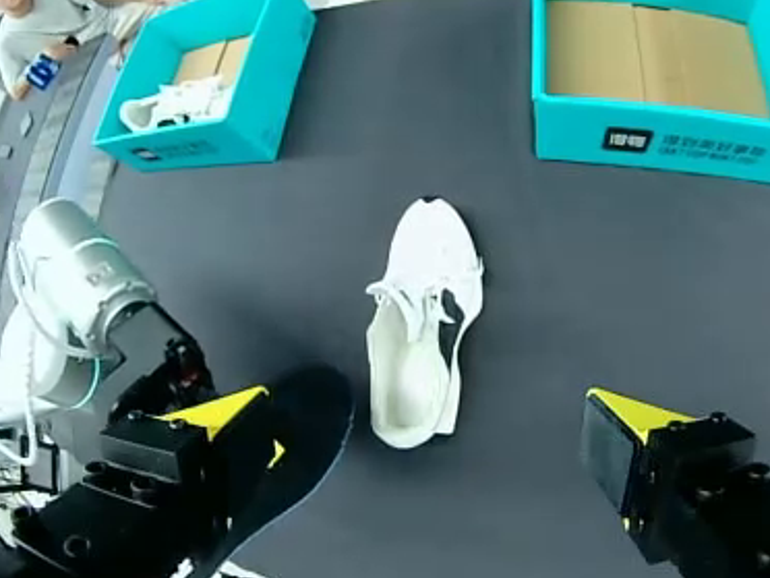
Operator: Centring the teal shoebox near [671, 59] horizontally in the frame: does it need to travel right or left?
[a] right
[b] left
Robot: [b] left
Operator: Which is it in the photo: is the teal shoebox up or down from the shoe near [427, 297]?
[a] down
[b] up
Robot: [b] up
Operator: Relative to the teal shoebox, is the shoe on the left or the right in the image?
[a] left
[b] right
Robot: [a] left
